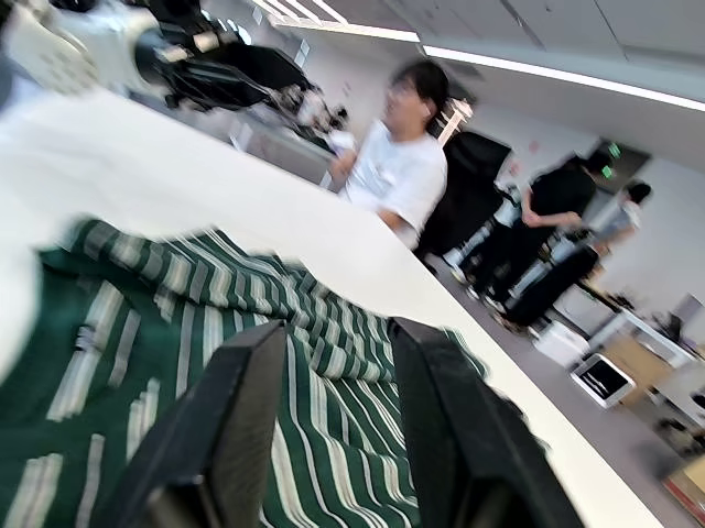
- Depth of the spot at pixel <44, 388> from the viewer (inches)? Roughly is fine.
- 7 inches
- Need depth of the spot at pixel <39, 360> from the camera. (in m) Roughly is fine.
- 0.18 meters
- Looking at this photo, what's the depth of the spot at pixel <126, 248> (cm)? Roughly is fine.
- 26 centimeters
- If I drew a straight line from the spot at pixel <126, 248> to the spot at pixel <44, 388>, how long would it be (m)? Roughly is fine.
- 0.12 meters
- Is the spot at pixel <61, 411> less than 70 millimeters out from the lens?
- nope
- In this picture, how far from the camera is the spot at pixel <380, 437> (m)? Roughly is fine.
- 0.25 meters
